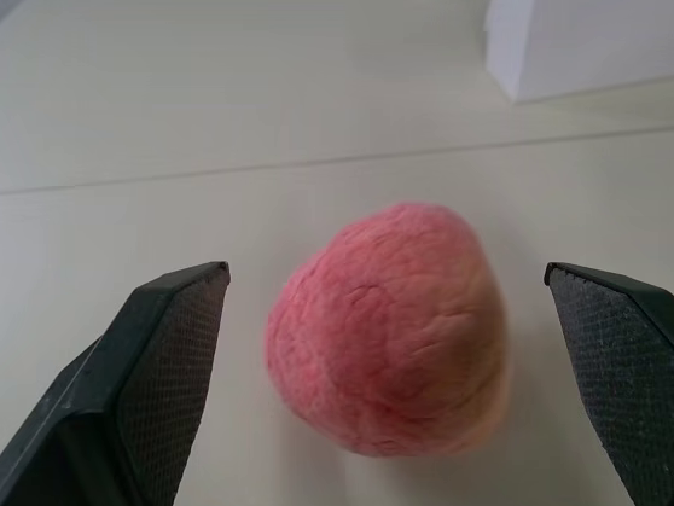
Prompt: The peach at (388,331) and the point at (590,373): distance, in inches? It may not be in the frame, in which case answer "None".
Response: About 1.5 in.

